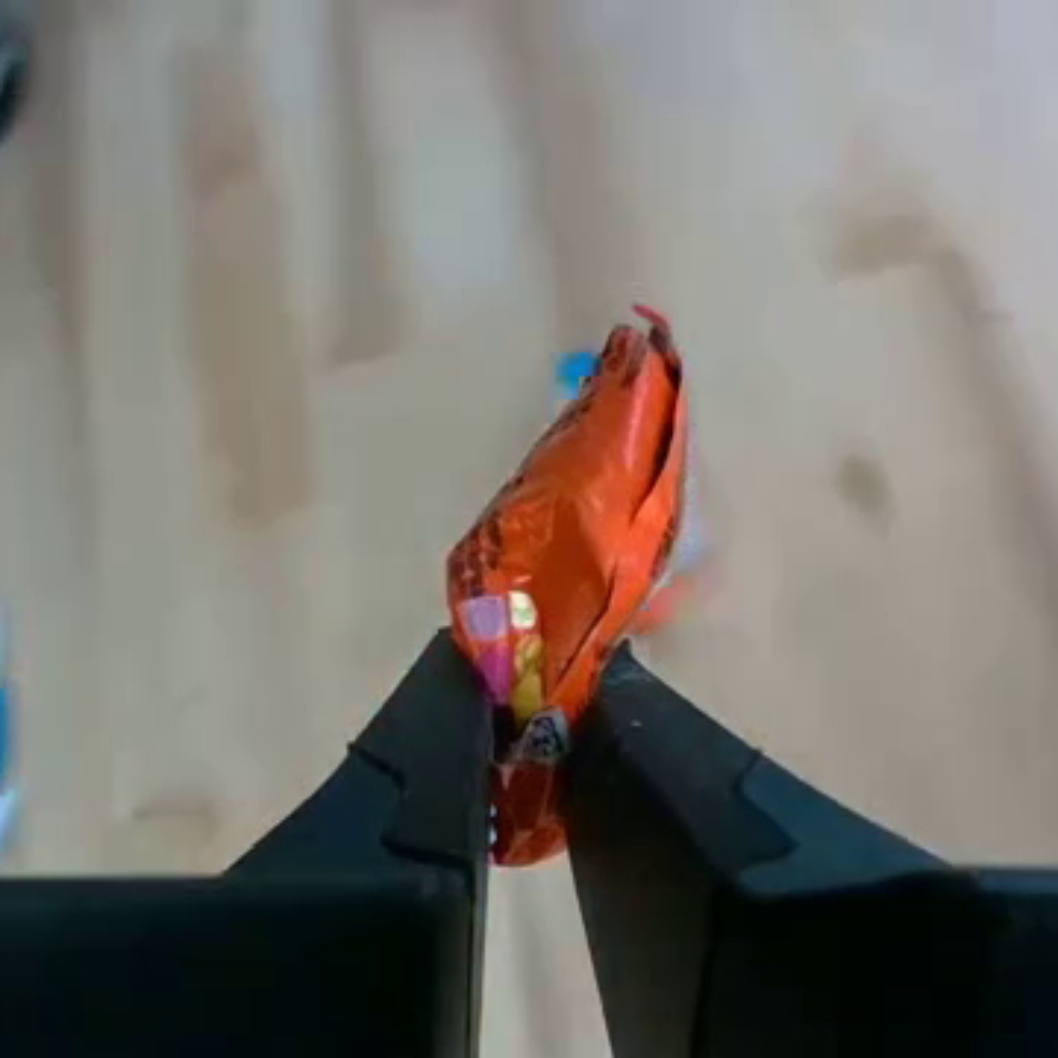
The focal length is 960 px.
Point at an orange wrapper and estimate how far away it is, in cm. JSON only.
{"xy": [562, 553], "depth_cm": 9.6}
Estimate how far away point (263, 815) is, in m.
0.303
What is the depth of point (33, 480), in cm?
36.2
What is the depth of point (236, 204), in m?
0.370
